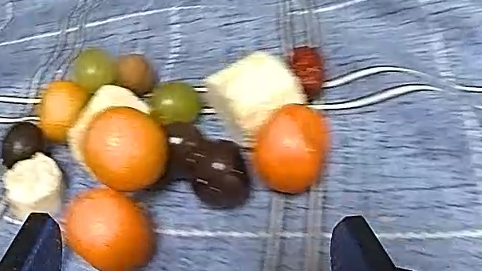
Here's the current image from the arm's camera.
Input: Pulling a string tight with the small orange at pixel (105, 227) as the anchor and the red date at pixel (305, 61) as the far end, which way does it stretch in the image, right or left?
Output: right
Input: Suppose a light puff of air blows the red date slightly toward the camera's left. Do the red date and the small orange at pixel (105, 227) end up further apart or closer together?
Output: closer together
